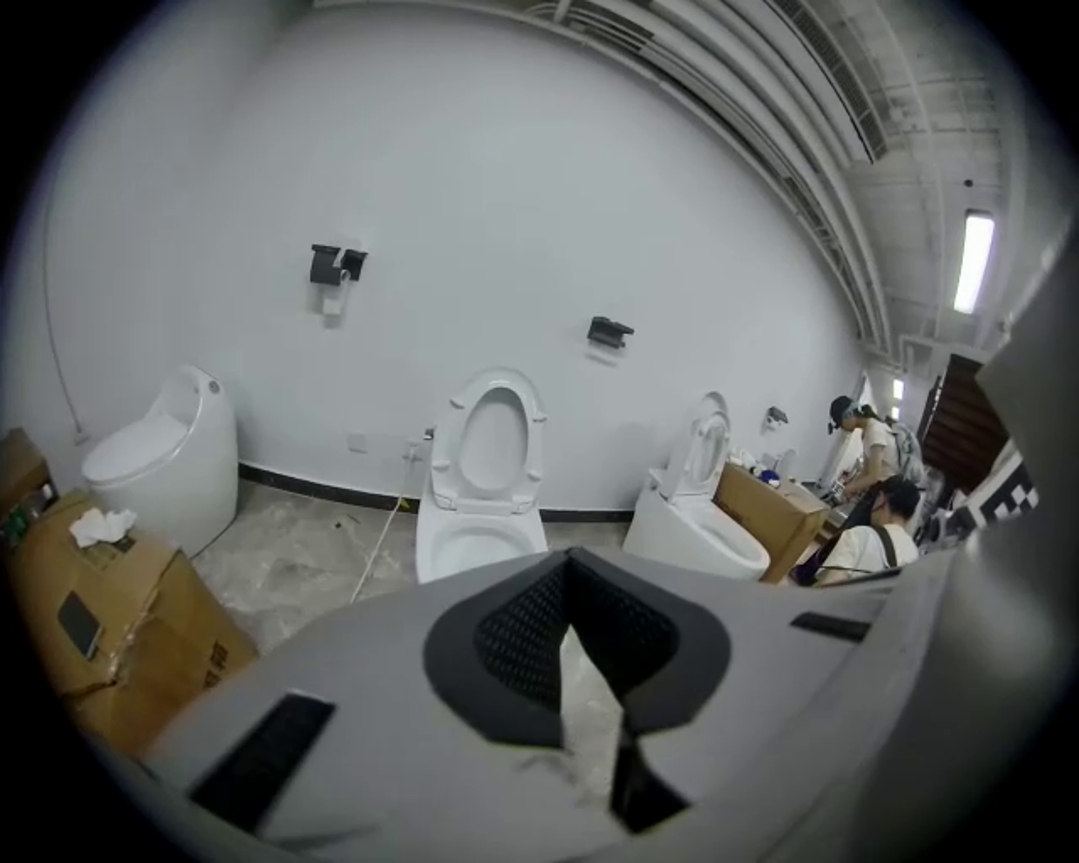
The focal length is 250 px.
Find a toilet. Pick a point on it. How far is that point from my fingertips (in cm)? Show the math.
Where the fingertips would meet: pixel (571, 542), depth ≈ 11.0 cm
Toilet: pixel (477, 508), depth ≈ 73.5 cm
Ahead = object depth − fingertip depth = 73.5 − 11.0 = 62.5 cm
Right of the fingertips ≈ -23.9 cm
Down from the fingertips ≈ 19.9 cm
Total distance = √(ahead² + right² + down²) = √(62.5² + (-23.9)² + 19.9²) = 69.8 cm
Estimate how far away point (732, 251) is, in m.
1.122
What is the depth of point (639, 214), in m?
0.921
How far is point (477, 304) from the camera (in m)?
0.886
